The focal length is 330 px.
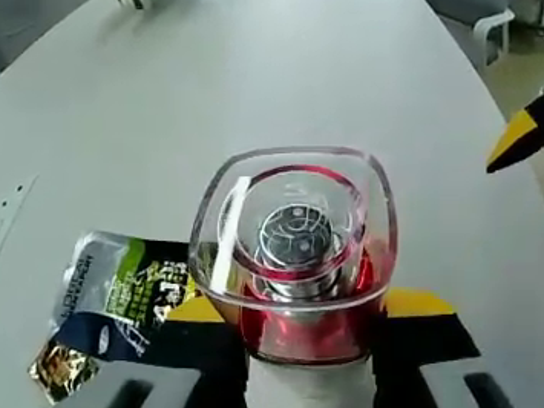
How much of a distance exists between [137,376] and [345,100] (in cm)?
33.6

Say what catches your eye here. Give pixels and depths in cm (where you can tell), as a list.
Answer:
- green sachet [117,301]: 23.5 cm
- bottle [293,259]

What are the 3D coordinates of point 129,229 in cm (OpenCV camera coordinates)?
(-13.3, 2.8, 28.3)

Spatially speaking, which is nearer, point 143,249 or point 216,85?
point 143,249

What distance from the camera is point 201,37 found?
1.645ft

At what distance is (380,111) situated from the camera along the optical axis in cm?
32.0

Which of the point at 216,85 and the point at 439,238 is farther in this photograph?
the point at 216,85

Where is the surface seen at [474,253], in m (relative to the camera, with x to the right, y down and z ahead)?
(0.152, 0.046, 0.213)

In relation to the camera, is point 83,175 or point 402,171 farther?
point 83,175

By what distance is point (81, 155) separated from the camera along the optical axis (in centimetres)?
35.9

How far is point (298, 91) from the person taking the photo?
0.36 metres

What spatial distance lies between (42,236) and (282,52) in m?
0.40

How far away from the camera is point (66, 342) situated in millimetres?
216

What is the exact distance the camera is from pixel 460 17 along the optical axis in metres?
0.98

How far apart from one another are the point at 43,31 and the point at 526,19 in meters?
4.31

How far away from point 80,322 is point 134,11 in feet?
2.63

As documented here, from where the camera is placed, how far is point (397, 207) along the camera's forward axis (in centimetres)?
25.1

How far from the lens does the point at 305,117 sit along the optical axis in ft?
1.09
